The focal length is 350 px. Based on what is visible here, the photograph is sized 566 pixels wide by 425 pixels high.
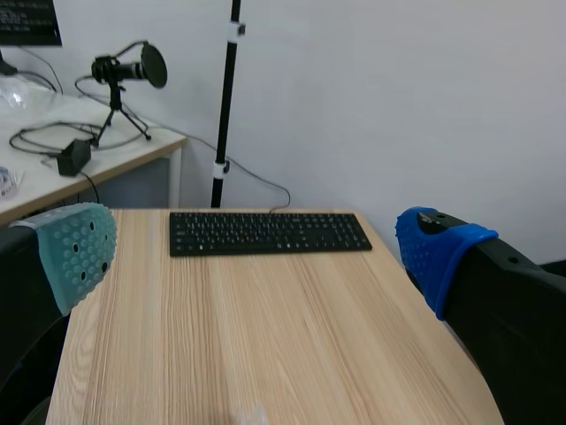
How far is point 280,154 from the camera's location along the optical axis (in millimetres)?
892

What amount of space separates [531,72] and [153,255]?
746 mm

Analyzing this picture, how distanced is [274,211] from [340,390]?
39.6cm

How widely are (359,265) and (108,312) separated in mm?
453

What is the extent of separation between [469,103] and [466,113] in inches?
0.81

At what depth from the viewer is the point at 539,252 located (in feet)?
2.374

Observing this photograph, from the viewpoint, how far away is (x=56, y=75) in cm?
109.6

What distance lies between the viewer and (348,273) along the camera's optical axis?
673mm

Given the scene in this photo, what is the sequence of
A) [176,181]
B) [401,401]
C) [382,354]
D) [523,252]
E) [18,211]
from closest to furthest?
1. [401,401]
2. [382,354]
3. [18,211]
4. [523,252]
5. [176,181]

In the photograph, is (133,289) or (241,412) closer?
(241,412)

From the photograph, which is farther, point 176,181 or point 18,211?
point 176,181

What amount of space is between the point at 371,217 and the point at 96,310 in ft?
2.022

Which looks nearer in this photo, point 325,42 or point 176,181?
point 325,42

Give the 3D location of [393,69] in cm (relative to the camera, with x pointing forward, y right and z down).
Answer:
(69.9, 21.2, -28.7)

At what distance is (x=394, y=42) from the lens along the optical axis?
677 mm

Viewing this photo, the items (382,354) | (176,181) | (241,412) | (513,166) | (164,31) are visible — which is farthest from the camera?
(176,181)

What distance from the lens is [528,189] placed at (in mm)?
683

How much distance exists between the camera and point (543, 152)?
64.8 centimetres

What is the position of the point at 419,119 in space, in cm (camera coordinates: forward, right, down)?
(71.7, 27.3, -19.1)

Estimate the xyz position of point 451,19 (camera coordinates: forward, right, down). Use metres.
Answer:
(0.625, 0.298, -0.349)

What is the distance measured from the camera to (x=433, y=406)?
0.481m

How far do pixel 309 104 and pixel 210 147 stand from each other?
0.325m

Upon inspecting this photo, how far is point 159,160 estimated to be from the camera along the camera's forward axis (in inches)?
39.18
